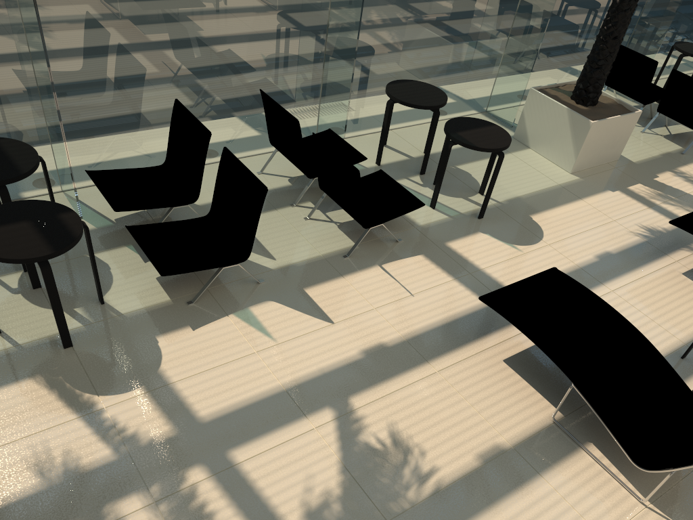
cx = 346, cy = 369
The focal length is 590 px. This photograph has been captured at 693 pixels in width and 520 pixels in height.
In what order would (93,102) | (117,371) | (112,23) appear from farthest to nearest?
(93,102) > (112,23) > (117,371)

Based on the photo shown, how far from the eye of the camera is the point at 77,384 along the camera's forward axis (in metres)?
4.01

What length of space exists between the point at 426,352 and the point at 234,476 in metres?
1.86

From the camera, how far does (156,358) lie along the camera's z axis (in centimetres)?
427

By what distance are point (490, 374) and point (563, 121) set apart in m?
4.18

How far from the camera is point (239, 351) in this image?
443 centimetres

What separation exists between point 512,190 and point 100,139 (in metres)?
4.38

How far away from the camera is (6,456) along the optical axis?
3565mm

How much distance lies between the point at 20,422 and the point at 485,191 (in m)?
5.21

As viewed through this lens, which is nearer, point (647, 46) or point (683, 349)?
point (683, 349)

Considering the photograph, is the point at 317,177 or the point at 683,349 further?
the point at 317,177

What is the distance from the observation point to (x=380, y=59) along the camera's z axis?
6.63 meters

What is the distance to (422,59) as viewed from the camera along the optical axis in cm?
698

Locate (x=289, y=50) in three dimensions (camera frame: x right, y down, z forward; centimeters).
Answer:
(-57, -320, 592)

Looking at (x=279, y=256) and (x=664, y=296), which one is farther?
(x=664, y=296)

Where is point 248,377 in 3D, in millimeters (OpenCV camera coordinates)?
(-712, 55, 4265)

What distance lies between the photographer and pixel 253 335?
4569 mm

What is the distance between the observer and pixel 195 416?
3965mm

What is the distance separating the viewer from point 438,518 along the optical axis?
12.1 ft

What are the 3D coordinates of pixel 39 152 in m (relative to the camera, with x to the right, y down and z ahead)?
(-2.70, -1.91, 5.18)

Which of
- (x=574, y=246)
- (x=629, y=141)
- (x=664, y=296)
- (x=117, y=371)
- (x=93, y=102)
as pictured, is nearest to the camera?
(x=117, y=371)

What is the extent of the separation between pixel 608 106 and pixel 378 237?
384 cm

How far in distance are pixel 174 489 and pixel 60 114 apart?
10.3 feet
